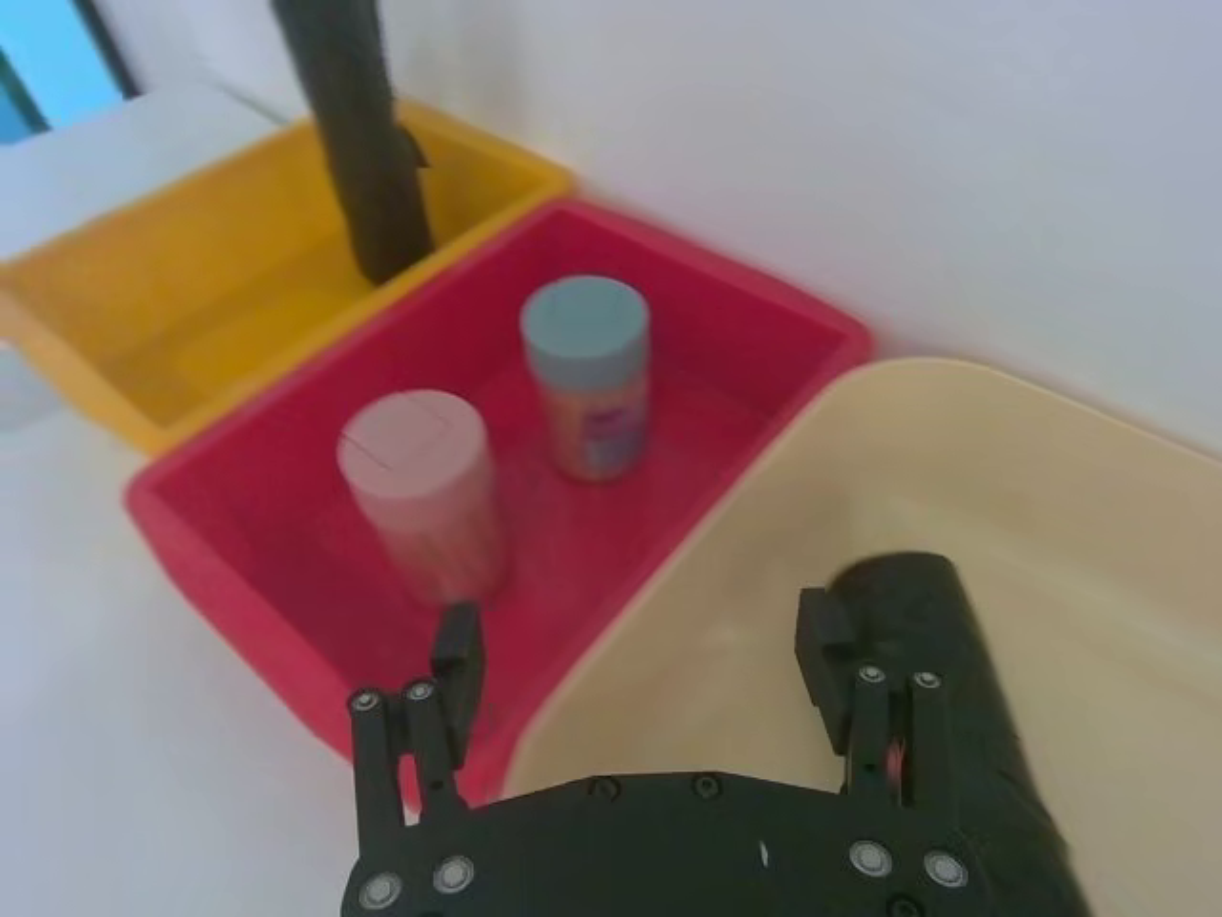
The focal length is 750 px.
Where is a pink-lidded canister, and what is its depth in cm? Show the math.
Location: (417, 469)
Opposite edges: (363, 512), (493, 484)
Span in pixels = sqrt((493 - 363)^2 + (512 - 484)^2) = 133 px
Physical span: about 4.5 cm
Distance from the camera = focal length * physical span / span in pixels = 750 * 4.5 / 133 = 25.4 cm
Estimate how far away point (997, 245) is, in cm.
26.4
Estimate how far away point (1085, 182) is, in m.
0.234
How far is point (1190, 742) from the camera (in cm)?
25.9
